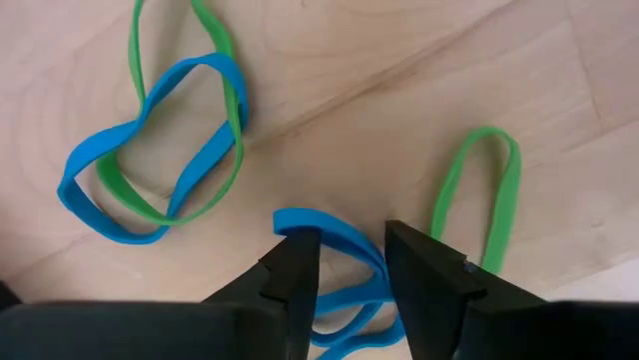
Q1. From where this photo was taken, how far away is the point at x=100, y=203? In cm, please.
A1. Somewhere near 10 cm.

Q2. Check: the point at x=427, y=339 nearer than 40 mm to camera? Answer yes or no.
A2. No.

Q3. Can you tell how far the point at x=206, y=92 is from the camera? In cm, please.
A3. 9 cm.

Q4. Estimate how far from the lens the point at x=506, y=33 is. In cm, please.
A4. It's 8 cm away.

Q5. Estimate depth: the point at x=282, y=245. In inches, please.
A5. Roughly 3 in from the viewpoint.

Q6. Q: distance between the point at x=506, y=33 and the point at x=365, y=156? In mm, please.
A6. Around 47 mm, point to point.

